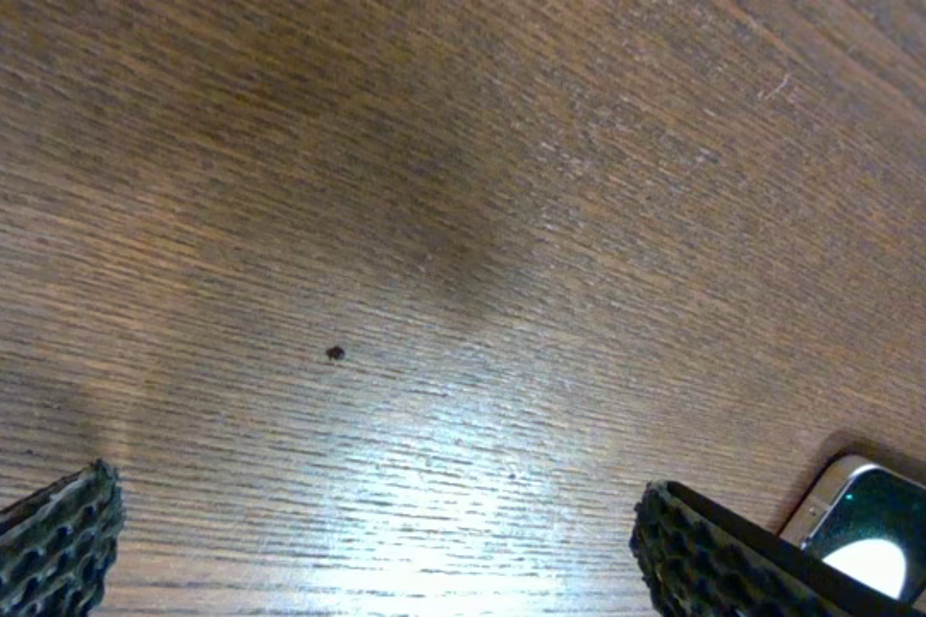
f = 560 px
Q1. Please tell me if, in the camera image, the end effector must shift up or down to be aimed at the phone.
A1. Down

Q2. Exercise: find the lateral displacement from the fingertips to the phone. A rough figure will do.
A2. Right: 15 cm

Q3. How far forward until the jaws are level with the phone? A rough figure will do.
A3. 5 cm

